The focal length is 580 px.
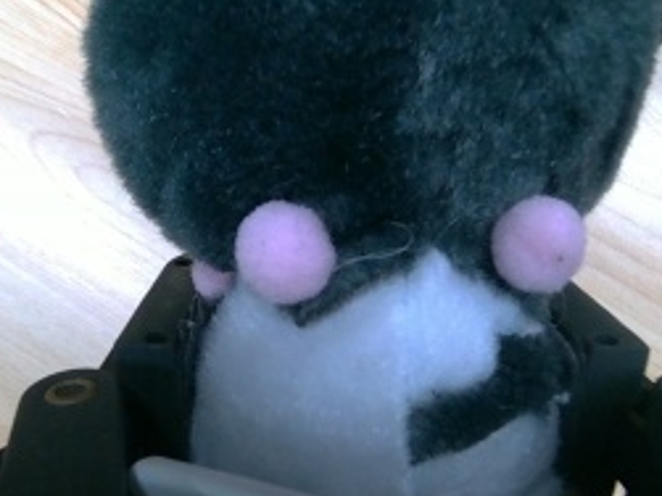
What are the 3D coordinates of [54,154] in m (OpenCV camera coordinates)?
(-0.107, -0.036, 0.219)

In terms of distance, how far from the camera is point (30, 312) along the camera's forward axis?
0.223 m

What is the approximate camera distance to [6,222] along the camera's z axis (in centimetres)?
22.1

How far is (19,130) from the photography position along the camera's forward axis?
21.8 cm

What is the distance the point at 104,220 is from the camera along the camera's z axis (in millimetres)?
221

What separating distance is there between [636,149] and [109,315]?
8.31 inches

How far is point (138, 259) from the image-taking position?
0.222 metres

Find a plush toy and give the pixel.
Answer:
(370, 114)

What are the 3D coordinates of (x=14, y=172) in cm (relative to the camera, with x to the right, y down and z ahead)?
(-12.4, -2.9, 21.9)

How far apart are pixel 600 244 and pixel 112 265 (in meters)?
0.188

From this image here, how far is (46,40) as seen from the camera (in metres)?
0.216

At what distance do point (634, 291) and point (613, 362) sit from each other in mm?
170

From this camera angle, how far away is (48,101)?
218 millimetres

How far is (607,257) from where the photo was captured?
0.726 ft
